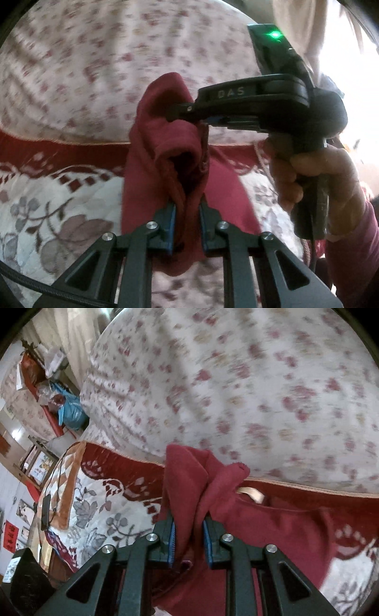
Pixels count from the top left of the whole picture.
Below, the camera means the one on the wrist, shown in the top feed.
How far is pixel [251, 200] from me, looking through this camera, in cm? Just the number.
32.4
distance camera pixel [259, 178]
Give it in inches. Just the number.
16.1
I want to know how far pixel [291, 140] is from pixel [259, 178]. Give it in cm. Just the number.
35.6
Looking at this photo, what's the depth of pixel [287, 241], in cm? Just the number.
25.2
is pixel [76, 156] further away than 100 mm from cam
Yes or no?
yes
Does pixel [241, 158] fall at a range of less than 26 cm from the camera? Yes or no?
no
